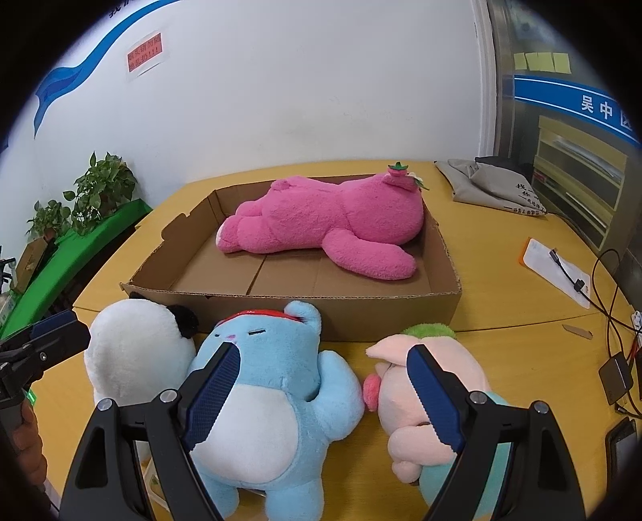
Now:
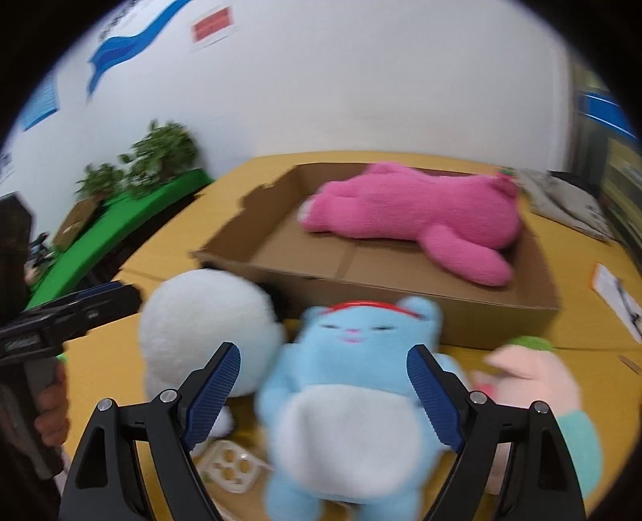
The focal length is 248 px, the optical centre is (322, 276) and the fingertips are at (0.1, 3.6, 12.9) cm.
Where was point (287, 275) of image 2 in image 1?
[194, 296]
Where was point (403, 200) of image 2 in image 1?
[301, 212]
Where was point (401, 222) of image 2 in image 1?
[301, 232]
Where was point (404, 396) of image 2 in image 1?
[281, 391]
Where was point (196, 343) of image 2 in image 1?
[124, 365]
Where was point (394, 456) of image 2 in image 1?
[276, 444]
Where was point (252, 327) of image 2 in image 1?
[164, 344]
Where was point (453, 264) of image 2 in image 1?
[353, 265]
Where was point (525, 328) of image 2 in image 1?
[428, 316]
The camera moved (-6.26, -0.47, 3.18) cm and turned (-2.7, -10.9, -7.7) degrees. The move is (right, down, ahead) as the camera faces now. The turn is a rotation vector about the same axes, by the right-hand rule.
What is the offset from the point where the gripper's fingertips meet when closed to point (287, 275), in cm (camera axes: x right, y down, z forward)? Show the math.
In image 1: (194, 296)
Lens distortion: too large to triangulate
Estimated depth ≈ 24.1 cm
Right of the camera = (x − centre x) × depth ÷ focal length = (287 − 322) × 24.1 ÷ 248 = -3.4 cm
Down from the camera = (y − centre y) × depth ÷ focal length = (275 − 276) × 24.1 ÷ 248 = -0.1 cm
From the fingertips = (right, down, depth) − fingertips = (-3.4, -0.1, 24.1) − (0.1, 3.6, 12.9) = (-3.5, -3.7, 11.2) cm
Between the fingers? no
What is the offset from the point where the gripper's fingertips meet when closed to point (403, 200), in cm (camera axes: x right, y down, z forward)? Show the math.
In image 1: (301, 212)
Lens distortion: too large to triangulate
Estimated depth ≈ 31.8 cm
Right of the camera ≈ 11.2 cm
Down from the camera ≈ -10.5 cm
From the fingertips = (right, down, depth) − fingertips = (11.2, -10.5, 31.8) − (0.1, 3.6, 12.9) = (11.1, -14.1, 18.9) cm
Between the fingers? no
